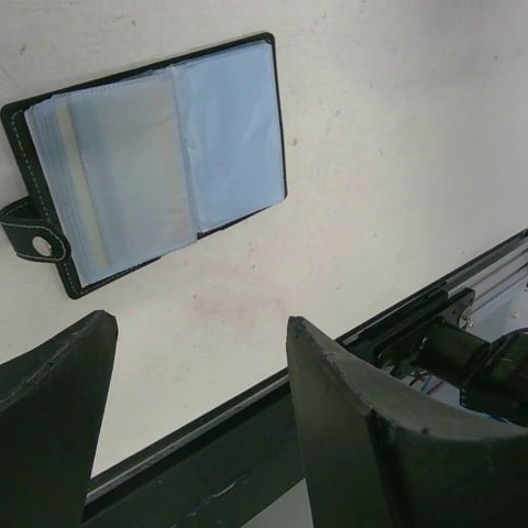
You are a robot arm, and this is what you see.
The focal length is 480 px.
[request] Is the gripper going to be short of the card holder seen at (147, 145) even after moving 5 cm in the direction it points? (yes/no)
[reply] Yes
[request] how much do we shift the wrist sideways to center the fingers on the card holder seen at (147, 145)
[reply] Just about 3.0 cm left.
